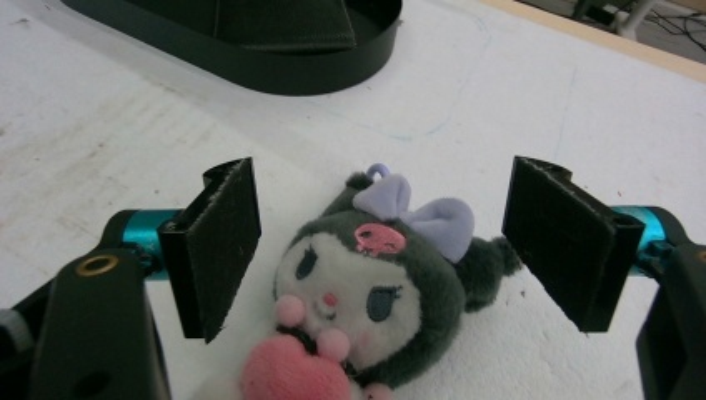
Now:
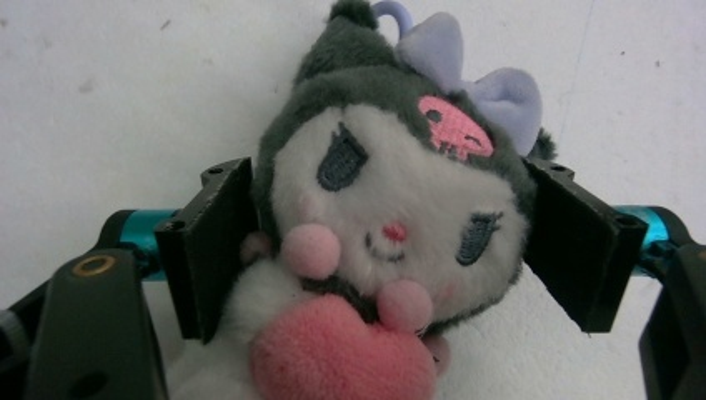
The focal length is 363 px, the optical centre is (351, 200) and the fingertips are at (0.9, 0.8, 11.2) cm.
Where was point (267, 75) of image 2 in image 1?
[305, 217]
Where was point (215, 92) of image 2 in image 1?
[272, 229]
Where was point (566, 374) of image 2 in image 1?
out of view
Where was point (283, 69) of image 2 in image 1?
[316, 212]
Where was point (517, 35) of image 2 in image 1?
[493, 179]
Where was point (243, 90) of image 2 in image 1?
[290, 227]
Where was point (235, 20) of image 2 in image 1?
[288, 182]
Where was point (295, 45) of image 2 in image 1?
[327, 196]
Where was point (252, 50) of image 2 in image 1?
[297, 201]
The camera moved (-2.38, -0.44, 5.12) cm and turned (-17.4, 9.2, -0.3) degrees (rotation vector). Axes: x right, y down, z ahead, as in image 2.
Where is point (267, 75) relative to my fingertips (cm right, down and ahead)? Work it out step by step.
Same point in image 1: (305, 217)
Lens distortion: small
Corrected for the turn = (305, 217) rotated by (17.4, -9.2, 0.3) degrees = (241, 103)
Shift in y = 103 - 75 = 28 px
Pixels from centre = 103 - 200 = -97 px
Depth = (focal length * move down - pixels from centre * move ahead) / shift = (363 * (-0.44) - (-97) * 5.12) / 28 = (-159.72 - (-496.64)) / 28 = 336.92 / 28 = 12.0 cm
Right of the camera = (x - centre x) * depth / focal length = (267 - 351) * 12.0 / 363 = -2.8 cm
Down from the camera = (y - centre y) * depth / focal length = (75 - 200) * 12.0 / 363 = -4.1 cm
Offset = (right, down, depth) - fingertips = (-2.8, -4.1, 12.0) - (0.9, 0.8, 11.2) = (-3.7, -4.9, 0.8) cm
Between the fingers? no
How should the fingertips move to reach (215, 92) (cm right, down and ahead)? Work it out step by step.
Same point in image 1: (272, 229)
Lens distortion: small
Corrected for the turn = (272, 229) rotated by (17.4, -9.2, 0.3) degrees = (205, 115)
Shift in y = 115 - 92 = 23 px
Pixels from centre = 115 - 200 = -85 px
Depth = (focal length * move down - pixels from centre * move ahead) / shift = (363 * (-0.44) - (-85) * 5.12) / 23 = (-159.72 - (-435.2)) / 23 = 275.48 / 23 = 12.0 cm
Right of the camera = (x - centre x) * depth / focal length = (215 - 351) * 12.0 / 363 = -4.5 cm
Down from the camera = (y - centre y) * depth / focal length = (92 - 200) * 12.0 / 363 = -3.6 cm
Offset = (right, down, depth) - fingertips = (-4.5, -3.6, 12.0) - (0.9, 0.8, 11.2) = (-5.4, -4.4, 0.8) cm
Between the fingers? no
